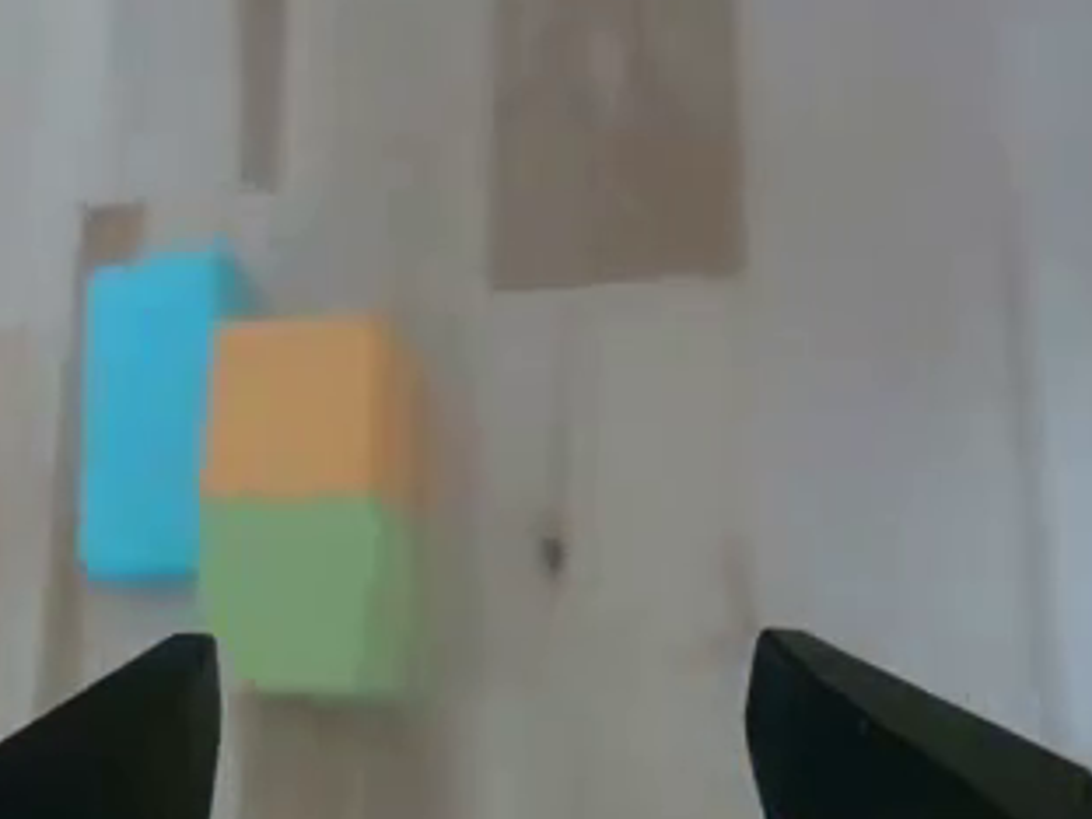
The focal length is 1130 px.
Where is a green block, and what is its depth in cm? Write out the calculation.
Location: (309, 558)
Edge pixels: (201, 598), (411, 598)
Apparent span = 411 - 201 = 210 px
Physical span ~ 3.5 cm
Depth = focal length * physical span / apparent span = 1130 * 3.5 / 210 = 18.8 cm
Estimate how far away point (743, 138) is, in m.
0.206
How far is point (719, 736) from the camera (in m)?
0.184
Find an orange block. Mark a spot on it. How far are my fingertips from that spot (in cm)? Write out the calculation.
Where the fingertips would meet: at (495, 682), depth ~ 10.9 cm
Orange block: at (309, 435), depth ~ 18.3 cm
Forward = object depth - fingertip depth = 18.3 - 10.9 = 7.4 cm
Right of the fingertips ~ -2.3 cm
Down from the fingertips ~ -2.7 cm
Total distance = sqrt(forward**2 + right**2 + down**2) = sqrt(7.4**2 + (-2.3)**2 + (-2.7)**2) = 8.2 cm
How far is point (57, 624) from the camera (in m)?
0.221
